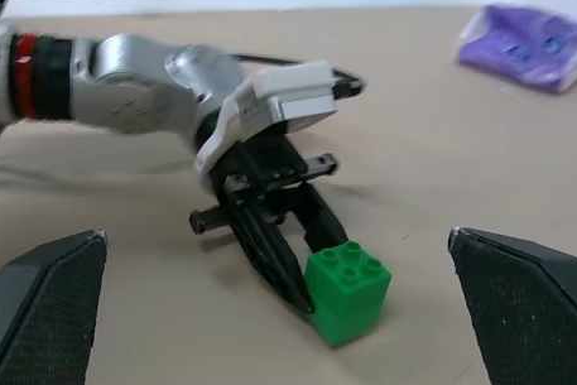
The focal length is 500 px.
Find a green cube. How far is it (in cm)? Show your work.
Location: (347, 282)
Edge pixels: (333, 247), (361, 333)
Size in pixels = sqrt((361 - 333)^2 + (333 - 247)^2) = 90 px
Actual size: about 4.8 cm
Depth = focal length * actual size / size in pixels = 500 * 4.8 / 90 = 26.7 cm
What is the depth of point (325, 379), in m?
0.24
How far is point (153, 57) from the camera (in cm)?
31.5
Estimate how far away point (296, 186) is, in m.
0.31
